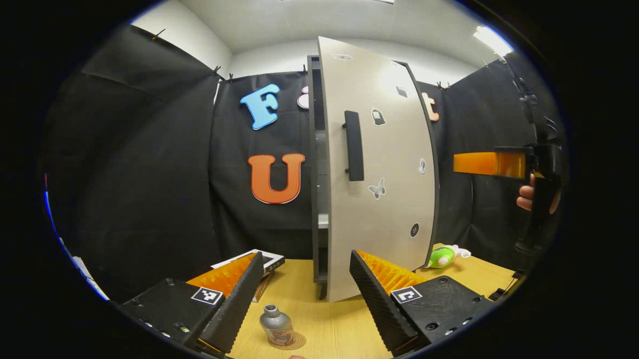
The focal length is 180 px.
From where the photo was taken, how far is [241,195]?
852mm

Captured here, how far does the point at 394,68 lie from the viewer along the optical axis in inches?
17.20

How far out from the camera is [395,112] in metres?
0.403

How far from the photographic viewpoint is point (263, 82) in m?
0.982

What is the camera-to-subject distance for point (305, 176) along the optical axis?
86.9cm

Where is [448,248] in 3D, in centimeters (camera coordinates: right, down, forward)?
(54.4, 32.8, 52.3)

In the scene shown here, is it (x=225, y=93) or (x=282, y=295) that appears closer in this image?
(x=282, y=295)

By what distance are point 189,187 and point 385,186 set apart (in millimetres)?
869

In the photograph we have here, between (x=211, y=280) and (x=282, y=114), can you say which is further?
(x=282, y=114)

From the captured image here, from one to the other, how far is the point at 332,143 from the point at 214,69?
128.5 centimetres

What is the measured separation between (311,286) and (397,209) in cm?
49.1

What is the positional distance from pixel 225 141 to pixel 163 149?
376 millimetres

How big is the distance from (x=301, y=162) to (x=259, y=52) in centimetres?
167.7

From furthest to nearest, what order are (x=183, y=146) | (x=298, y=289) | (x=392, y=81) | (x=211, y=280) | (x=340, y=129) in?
(x=183, y=146) → (x=298, y=289) → (x=392, y=81) → (x=340, y=129) → (x=211, y=280)

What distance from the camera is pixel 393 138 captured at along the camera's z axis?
1.284 feet

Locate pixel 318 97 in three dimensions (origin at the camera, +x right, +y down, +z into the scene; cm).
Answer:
(0.0, -28.3, 47.3)

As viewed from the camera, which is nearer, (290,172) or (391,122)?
(391,122)

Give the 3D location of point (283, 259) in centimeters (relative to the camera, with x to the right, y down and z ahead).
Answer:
(-14.1, 36.5, 62.3)

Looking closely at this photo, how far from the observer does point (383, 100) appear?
0.391 meters

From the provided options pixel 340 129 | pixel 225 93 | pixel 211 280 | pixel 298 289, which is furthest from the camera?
pixel 225 93

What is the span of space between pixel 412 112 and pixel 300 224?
29.10 inches

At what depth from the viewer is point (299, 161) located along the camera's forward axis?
878 millimetres

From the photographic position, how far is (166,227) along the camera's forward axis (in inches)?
21.68
